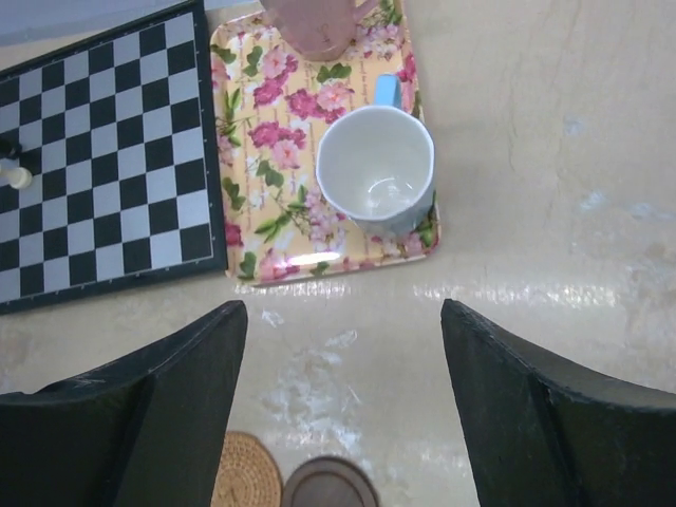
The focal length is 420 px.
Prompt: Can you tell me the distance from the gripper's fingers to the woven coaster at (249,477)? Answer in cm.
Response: Close to 31.3 centimeters.

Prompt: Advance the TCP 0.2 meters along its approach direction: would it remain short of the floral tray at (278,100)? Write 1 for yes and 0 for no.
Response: 1

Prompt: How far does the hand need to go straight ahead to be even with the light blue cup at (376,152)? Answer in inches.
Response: Close to 7.8 inches.

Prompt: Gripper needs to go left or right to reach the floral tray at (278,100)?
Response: left

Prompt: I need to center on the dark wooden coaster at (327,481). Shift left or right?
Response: My answer: left.

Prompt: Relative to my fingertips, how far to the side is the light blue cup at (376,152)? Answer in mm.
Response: Just about 25 millimeters to the right.

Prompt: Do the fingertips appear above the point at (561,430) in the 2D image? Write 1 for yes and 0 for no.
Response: 1.

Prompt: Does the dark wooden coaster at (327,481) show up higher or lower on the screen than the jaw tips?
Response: The dark wooden coaster at (327,481) is lower in the photo.

